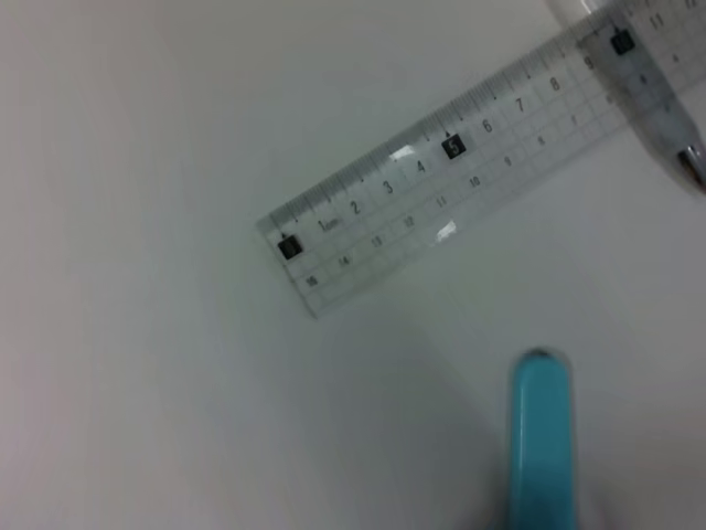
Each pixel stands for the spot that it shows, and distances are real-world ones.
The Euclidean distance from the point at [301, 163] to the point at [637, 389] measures 0.110 meters.
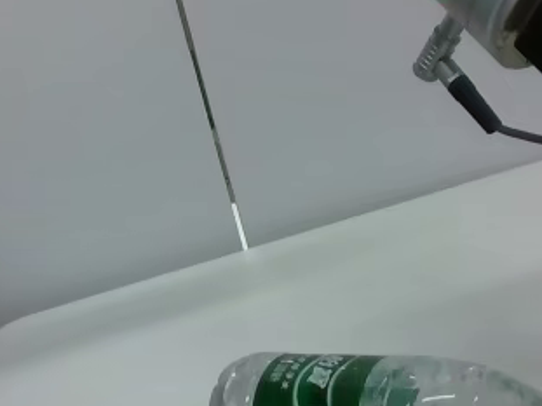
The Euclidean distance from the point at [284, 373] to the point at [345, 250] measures 0.345 meters.
